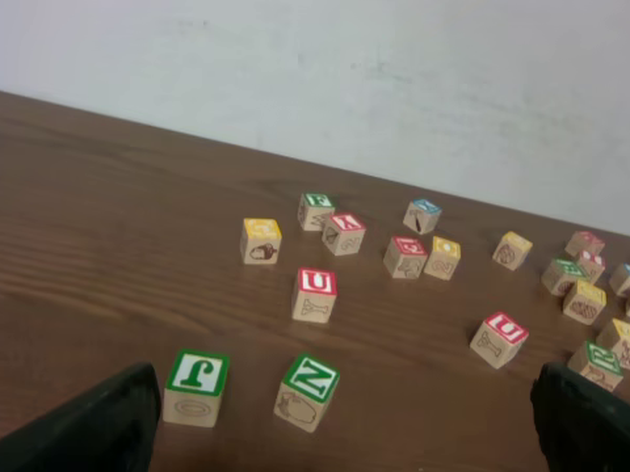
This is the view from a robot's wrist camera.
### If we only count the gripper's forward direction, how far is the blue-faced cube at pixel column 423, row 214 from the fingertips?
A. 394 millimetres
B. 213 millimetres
A

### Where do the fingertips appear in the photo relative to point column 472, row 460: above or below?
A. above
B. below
A

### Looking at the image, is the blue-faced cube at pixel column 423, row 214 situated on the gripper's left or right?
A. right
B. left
A

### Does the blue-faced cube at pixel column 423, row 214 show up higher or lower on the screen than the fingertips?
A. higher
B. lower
A

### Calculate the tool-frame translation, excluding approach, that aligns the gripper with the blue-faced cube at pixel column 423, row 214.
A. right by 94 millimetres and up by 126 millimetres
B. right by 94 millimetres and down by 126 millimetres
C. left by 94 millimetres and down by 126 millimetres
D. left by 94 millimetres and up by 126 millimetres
B

